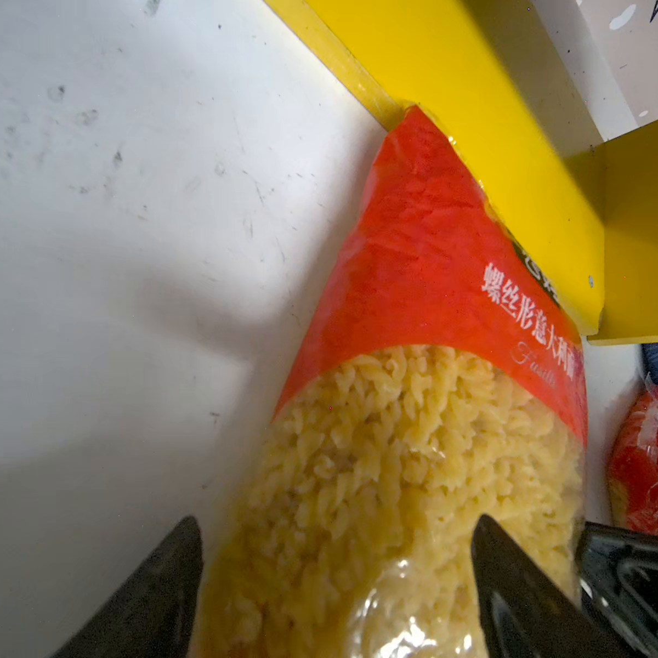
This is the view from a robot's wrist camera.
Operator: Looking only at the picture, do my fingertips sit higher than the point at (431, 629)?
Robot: Yes.
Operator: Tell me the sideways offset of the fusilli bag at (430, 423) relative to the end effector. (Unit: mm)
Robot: Estimate: 31 millimetres to the right.
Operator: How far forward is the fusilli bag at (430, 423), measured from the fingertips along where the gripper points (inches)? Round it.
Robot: 1 inch more.
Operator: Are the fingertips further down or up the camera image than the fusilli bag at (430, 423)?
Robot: In the camera image, the fingertips appear further down.
